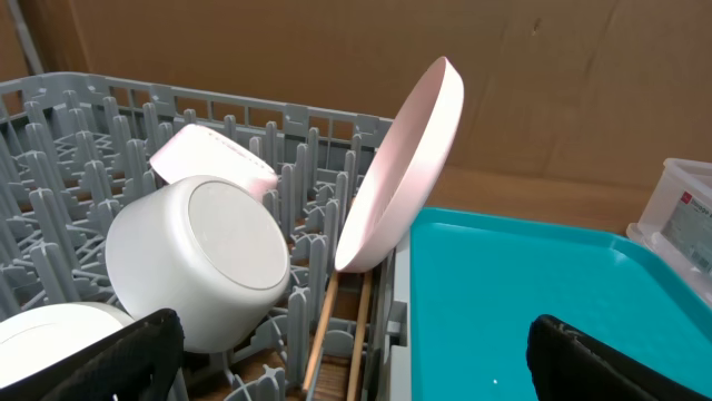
For alignment with the chopstick at (x=357, y=354), what lateral step should the arm take? (Unit: millimeters) Tell me briefly. -> Something like 1mm to the right.
In gripper-forward terms, how far away is the chopstick at (x=357, y=354) from the tips? (Unit: millimeters) Tell me briefly. -> About 111mm.
Along the gripper's own up/down axis, how far is the chopstick at (x=357, y=354) from the gripper's pointing line? (Unit: millimeters) Answer in a sentence. -> Offset is 137mm down.
